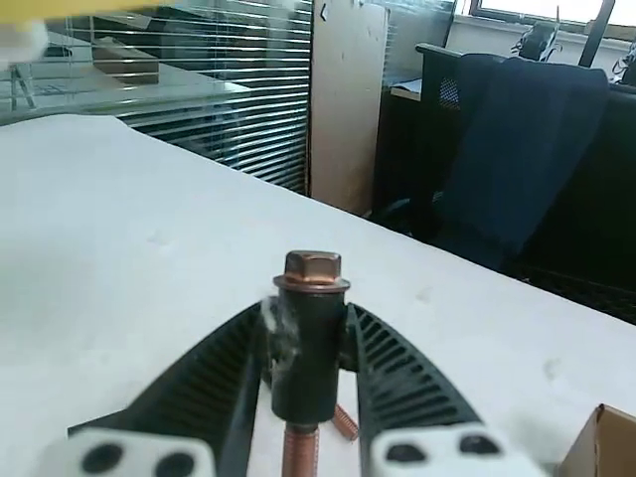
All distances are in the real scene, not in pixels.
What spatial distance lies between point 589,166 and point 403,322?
30.7cm

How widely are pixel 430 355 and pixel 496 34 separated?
212.6cm

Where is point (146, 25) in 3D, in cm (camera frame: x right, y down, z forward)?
(-34.6, -40.9, 86.1)

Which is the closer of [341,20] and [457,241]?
[457,241]

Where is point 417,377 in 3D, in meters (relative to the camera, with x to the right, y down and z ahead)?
(0.020, 0.030, 0.097)

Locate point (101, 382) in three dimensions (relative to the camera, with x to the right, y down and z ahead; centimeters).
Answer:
(-13.4, 8.5, 26.8)

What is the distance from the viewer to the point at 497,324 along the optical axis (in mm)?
382

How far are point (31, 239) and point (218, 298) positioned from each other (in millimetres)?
179

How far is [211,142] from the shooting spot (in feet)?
3.45

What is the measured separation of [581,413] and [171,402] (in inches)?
12.15

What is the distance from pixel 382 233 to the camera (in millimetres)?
505

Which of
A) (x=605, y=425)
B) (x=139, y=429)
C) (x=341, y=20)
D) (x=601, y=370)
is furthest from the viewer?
(x=341, y=20)

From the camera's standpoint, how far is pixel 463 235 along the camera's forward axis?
1.690ft

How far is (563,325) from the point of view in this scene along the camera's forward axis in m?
0.40

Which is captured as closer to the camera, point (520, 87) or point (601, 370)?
point (601, 370)

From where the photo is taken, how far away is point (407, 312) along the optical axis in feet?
1.23

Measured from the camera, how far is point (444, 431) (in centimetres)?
8.0

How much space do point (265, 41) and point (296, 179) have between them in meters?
0.39

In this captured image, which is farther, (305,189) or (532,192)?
(305,189)

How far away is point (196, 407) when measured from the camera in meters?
0.09

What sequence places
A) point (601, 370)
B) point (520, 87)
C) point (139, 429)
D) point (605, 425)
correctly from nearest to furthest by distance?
point (139, 429) → point (605, 425) → point (601, 370) → point (520, 87)

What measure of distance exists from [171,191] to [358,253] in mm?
234

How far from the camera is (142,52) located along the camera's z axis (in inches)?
34.33
